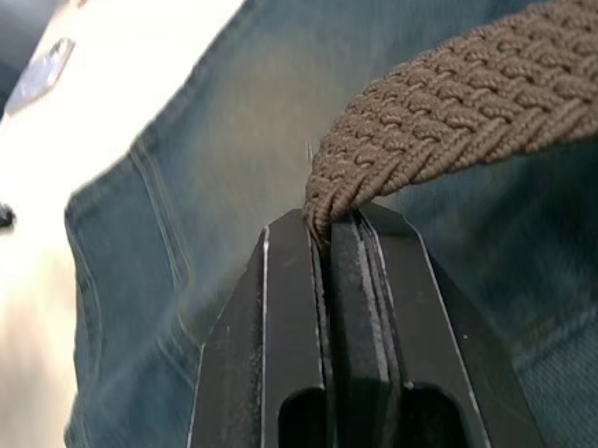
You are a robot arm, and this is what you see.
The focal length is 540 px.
The estimated depth of the braid at pixel column 512, row 94 from the camera is 2.8 inches.
In this image, the depth of the point at column 573, row 379 is roughly 4.0 inches.
Out of the point at column 171, row 366 and the point at column 227, row 341, the one further from the camera is the point at column 171, row 366.
